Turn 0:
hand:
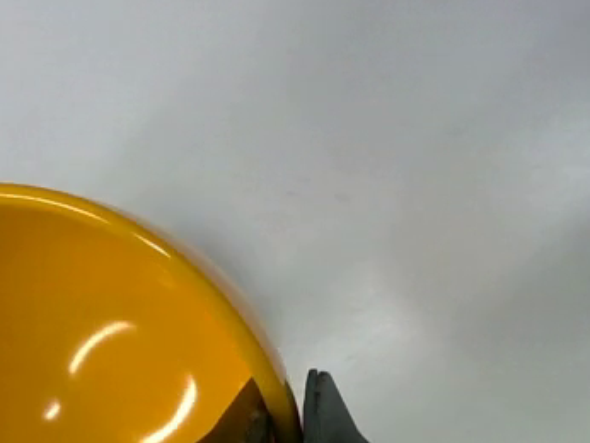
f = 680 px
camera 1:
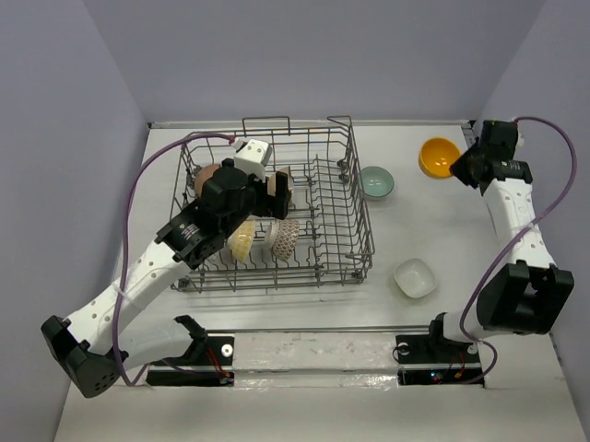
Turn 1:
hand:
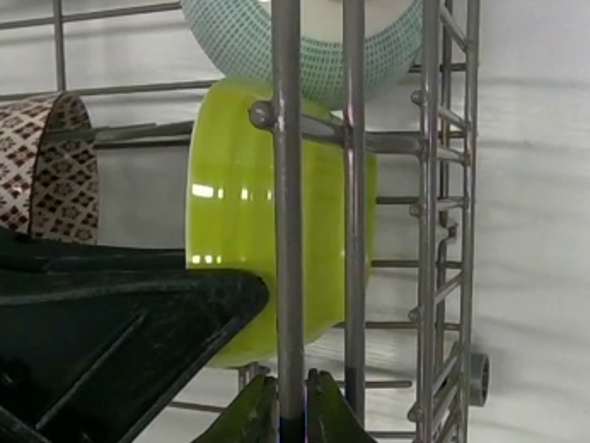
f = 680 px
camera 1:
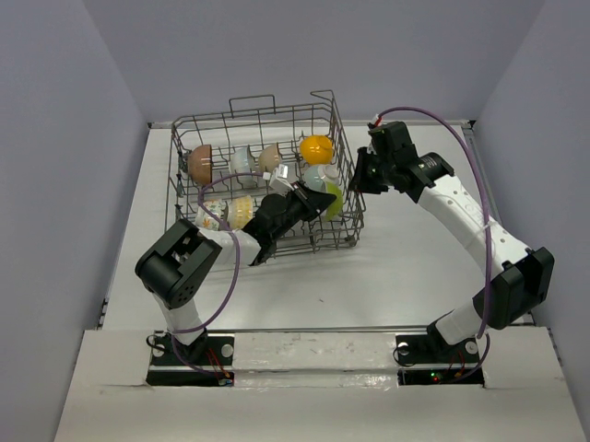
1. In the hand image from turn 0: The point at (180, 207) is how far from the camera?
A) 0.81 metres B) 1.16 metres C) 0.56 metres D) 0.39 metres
D
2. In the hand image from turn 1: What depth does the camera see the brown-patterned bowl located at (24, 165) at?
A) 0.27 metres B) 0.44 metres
A
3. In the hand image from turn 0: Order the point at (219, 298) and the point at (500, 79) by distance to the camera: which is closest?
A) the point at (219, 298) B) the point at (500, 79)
A
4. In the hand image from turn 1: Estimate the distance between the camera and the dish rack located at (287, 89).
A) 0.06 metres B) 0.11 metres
B
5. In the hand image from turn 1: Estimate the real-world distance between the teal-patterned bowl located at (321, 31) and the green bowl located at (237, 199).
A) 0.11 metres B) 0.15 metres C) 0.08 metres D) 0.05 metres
C
